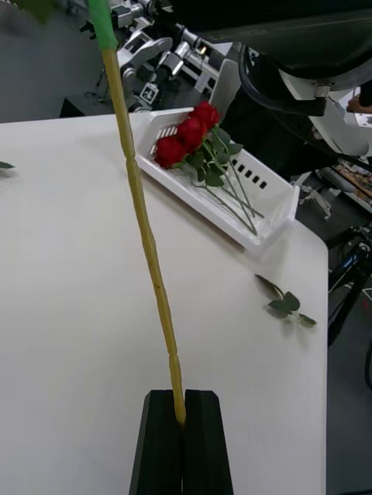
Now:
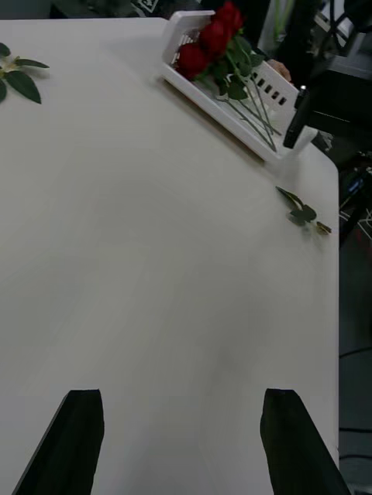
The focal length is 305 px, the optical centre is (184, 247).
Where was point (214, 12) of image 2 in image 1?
[192, 109]
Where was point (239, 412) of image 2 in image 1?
out of view
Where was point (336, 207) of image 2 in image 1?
[325, 291]
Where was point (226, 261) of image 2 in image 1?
[185, 373]
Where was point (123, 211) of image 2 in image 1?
[65, 321]
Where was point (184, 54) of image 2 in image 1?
[161, 146]
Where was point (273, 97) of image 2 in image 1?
[253, 181]
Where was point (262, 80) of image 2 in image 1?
[242, 166]
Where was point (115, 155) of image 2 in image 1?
[70, 254]
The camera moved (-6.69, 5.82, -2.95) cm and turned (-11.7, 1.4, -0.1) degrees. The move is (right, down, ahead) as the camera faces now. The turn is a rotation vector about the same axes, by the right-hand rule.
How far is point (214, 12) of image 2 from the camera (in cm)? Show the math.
Same point in image 1: (192, 109)
Lens distortion: too large to triangulate
Depth ≈ 72.0 cm
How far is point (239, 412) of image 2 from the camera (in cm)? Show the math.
Same point in image 1: out of view, so can't triangulate
Depth ≈ 30.8 cm
